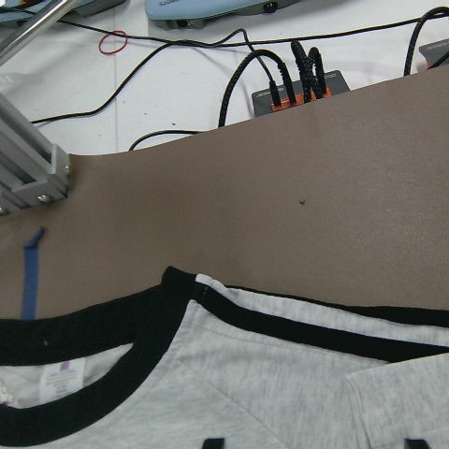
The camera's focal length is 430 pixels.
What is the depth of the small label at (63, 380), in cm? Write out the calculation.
True size ≈ 2.7 cm
Edges: (39, 385), (83, 376)
Apparent size = √((83 − 39)² + (385 − 376)²) = 45 px
Depth = focal length × true size / apparent size = 430 × 2.7 / 45 = 25.8 cm
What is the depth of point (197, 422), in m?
0.23
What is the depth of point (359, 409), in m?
0.22
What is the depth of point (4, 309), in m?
0.28
